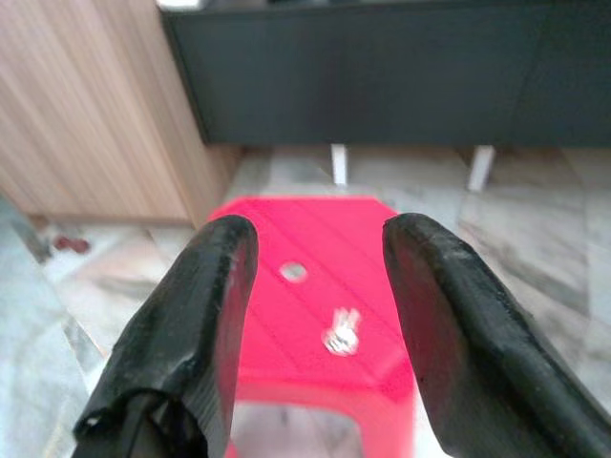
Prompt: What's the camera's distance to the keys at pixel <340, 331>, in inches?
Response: about 15.3 inches

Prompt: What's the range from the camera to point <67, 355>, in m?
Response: about 0.910 metres

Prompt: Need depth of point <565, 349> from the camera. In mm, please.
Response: about 810 millimetres

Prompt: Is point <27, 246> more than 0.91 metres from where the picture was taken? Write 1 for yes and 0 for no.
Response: 1

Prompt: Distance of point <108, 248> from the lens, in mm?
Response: about 1137 millimetres

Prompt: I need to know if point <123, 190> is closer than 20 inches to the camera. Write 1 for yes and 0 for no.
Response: 0

